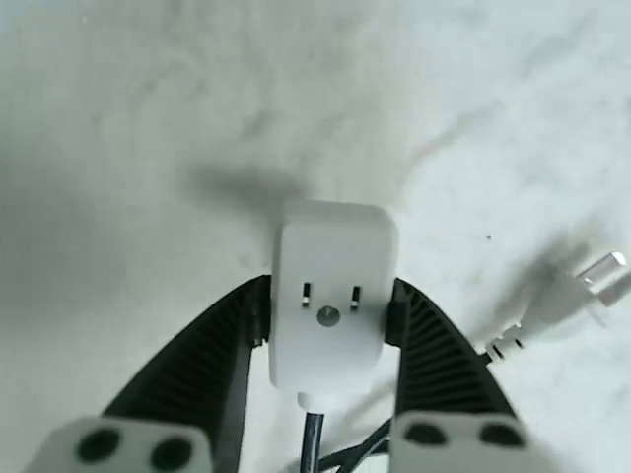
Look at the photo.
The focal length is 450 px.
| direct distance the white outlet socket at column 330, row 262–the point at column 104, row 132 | 8.2 cm |
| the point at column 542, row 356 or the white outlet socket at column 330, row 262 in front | the white outlet socket at column 330, row 262 |
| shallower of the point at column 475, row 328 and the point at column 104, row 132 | the point at column 104, row 132 |
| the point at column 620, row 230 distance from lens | 15.5 cm |
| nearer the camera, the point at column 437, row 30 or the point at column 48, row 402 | the point at column 437, row 30 |
